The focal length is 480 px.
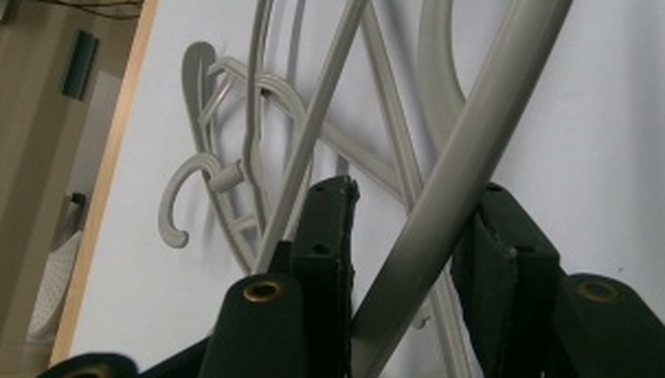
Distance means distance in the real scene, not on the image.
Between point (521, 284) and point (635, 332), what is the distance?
0.054ft

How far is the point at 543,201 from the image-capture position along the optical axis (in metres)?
0.193

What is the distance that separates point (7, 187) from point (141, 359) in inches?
47.61

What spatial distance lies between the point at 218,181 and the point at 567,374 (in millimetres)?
279

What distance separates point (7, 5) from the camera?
1.398 m

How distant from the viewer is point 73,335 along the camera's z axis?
0.471 m

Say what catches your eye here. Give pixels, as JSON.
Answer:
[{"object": "hanger bar", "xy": [483, 146]}]

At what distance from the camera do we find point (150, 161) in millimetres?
443

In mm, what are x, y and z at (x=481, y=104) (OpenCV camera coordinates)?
(27, -15, 84)

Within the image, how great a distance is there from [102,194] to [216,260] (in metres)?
0.235

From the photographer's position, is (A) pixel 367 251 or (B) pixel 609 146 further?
(A) pixel 367 251

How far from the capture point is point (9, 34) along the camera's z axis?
139.1 centimetres

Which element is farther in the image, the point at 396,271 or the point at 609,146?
the point at 609,146

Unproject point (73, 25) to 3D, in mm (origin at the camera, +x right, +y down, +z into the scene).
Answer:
(-805, -510, 1518)

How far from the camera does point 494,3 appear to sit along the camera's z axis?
23.2cm

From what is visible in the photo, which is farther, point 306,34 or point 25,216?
point 25,216

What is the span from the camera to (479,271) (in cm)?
8.6

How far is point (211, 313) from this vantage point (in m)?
0.328
